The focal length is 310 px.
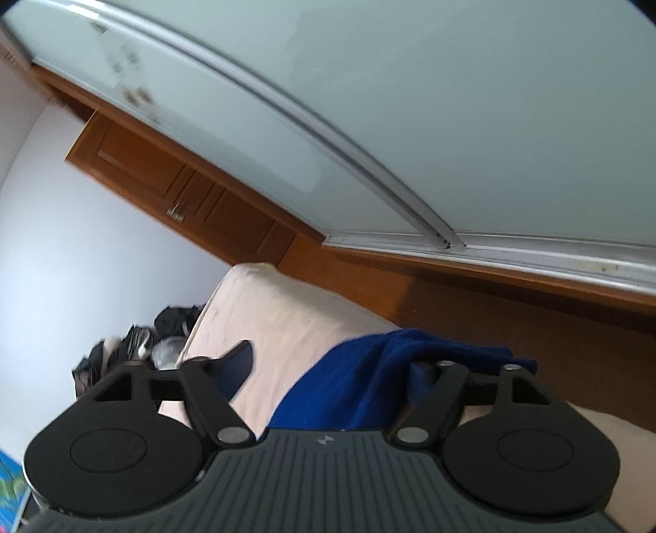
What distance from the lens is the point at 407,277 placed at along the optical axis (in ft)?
3.724

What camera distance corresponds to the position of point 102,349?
5.806 ft

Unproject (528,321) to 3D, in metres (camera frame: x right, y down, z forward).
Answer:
(0.525, 0.124, 0.654)

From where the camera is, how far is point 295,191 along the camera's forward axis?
972mm

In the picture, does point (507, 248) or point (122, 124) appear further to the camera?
point (122, 124)

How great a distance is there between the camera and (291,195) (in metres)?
1.038

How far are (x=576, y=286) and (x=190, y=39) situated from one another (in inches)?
32.87

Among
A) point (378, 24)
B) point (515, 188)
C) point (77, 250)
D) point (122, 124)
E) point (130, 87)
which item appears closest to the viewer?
point (378, 24)

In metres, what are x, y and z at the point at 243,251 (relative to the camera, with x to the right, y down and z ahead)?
(-0.633, -0.171, 2.312)

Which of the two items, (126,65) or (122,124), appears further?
(122,124)

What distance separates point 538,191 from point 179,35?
2.199ft

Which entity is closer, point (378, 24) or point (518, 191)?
point (378, 24)

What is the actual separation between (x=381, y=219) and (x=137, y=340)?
6.413 feet

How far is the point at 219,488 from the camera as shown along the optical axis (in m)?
0.040

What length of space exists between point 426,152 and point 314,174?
370mm

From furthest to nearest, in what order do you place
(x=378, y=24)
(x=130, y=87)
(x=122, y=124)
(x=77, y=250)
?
(x=77, y=250), (x=122, y=124), (x=130, y=87), (x=378, y=24)

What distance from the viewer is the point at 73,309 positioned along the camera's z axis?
186.0 cm

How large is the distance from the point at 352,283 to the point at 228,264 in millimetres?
1225

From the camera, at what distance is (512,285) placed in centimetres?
63.3

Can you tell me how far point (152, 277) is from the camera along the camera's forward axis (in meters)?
2.116

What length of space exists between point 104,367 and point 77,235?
1079 millimetres

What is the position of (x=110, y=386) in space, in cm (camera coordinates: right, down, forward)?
(-6.3, 3.3, 6.9)

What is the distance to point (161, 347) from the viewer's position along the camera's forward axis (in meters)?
1.819
